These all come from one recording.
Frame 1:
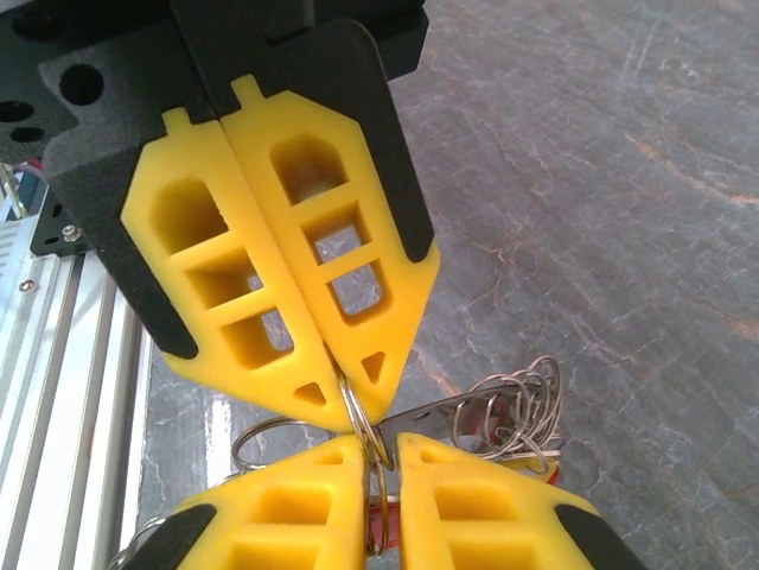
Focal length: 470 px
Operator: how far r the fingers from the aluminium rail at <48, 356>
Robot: About 311 millimetres.
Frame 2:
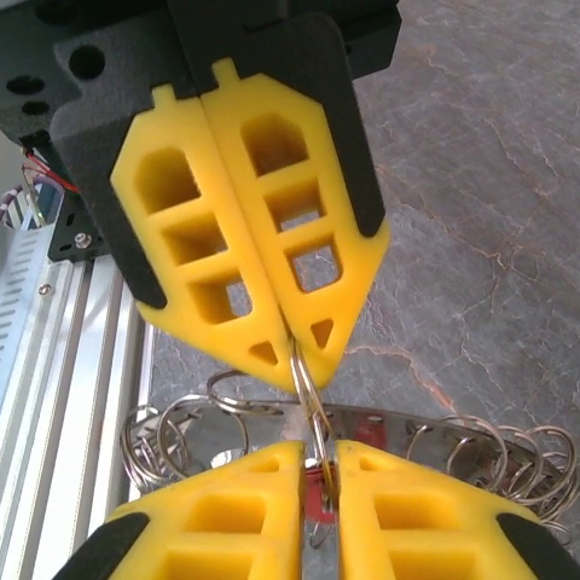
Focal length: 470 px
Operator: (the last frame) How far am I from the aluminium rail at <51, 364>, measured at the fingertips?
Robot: About 313 millimetres.
